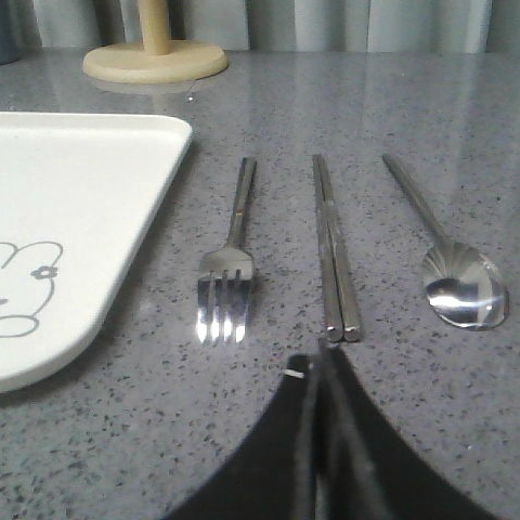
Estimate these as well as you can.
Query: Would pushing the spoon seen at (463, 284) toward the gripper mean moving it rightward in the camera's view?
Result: no
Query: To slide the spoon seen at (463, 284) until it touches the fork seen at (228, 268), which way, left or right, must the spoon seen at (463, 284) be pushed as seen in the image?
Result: left
